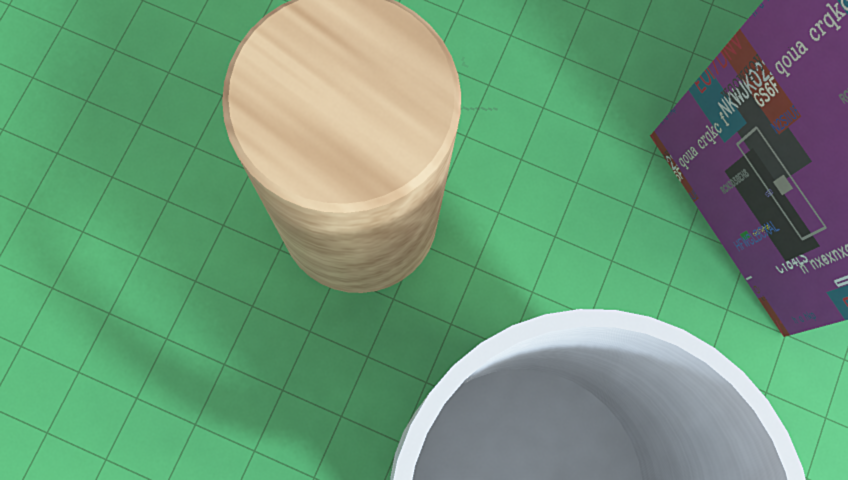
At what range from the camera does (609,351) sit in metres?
0.179

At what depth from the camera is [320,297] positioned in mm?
245

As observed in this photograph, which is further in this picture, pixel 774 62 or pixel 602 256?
pixel 602 256

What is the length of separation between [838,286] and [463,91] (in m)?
0.114

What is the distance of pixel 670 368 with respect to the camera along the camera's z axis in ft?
0.549

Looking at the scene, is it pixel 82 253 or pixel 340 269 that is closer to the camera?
pixel 340 269

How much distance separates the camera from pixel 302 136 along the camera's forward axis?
161 millimetres

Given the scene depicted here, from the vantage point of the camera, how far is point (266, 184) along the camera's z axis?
160 millimetres

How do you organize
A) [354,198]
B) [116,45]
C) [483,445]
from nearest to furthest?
[354,198], [483,445], [116,45]

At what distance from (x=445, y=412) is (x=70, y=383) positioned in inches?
3.96

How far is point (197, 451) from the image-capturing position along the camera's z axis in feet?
0.771

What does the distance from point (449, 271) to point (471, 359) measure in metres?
0.100

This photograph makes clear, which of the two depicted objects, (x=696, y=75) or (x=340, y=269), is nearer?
(x=340, y=269)

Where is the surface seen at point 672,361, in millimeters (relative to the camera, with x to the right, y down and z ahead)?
(45, 22, 162)

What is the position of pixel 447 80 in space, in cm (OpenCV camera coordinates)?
(0.4, -3.0, 16.4)

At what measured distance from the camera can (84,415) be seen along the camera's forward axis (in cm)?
23.6

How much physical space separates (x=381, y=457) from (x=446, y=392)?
95 mm

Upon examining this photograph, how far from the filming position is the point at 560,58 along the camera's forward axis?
26.4 cm

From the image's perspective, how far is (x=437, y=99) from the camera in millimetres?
164

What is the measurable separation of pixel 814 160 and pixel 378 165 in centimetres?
9.7

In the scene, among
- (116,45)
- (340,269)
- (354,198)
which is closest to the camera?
(354,198)

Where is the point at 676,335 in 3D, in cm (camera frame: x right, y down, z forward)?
(4.3, 1.6, 15.1)

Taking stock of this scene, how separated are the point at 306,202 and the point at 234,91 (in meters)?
0.025
